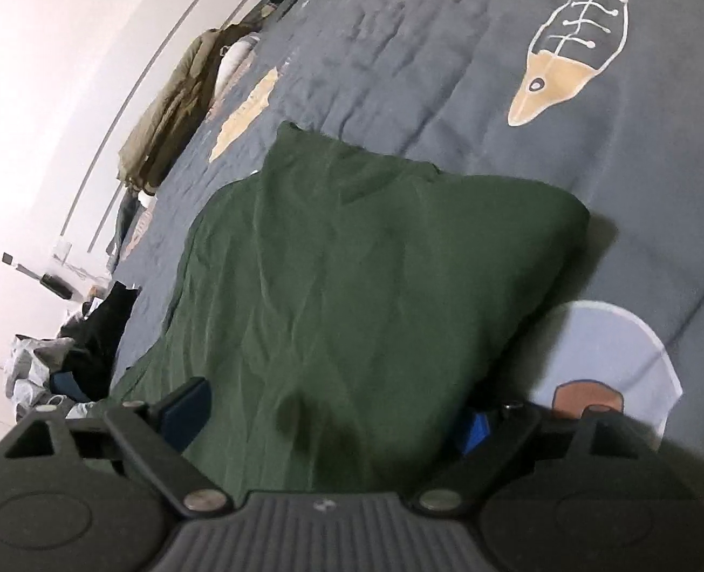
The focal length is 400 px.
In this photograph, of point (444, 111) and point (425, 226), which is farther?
point (444, 111)

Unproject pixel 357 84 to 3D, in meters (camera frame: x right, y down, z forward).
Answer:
(0.007, -0.170, 0.310)

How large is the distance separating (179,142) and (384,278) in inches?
49.64

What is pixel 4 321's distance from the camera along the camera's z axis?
64.16 inches

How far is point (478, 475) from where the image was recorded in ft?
0.212

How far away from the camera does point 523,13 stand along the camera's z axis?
0.578ft

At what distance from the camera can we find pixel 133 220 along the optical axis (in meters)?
1.405

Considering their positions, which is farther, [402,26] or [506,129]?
[402,26]

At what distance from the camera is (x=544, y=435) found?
79mm

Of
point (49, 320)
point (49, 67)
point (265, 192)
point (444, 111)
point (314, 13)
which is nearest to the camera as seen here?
point (444, 111)

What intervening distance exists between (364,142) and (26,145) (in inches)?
71.59

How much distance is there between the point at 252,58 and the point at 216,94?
0.217 metres

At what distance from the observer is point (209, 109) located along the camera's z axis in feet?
3.843

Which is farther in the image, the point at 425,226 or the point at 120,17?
the point at 120,17

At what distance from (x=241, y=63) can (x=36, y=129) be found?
102.2 centimetres

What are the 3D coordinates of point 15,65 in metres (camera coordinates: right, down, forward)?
(-1.408, -0.952, 1.046)

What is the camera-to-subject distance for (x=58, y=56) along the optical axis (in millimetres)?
1113

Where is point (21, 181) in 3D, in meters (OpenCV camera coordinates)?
(-1.491, -0.485, 1.319)

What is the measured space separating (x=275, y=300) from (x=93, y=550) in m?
0.163

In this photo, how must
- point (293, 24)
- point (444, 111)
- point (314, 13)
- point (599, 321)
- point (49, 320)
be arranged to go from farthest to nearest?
point (49, 320) → point (293, 24) → point (314, 13) → point (444, 111) → point (599, 321)

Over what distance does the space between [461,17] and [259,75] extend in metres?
0.668

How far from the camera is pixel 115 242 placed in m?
1.444

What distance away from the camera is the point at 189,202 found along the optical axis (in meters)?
0.679
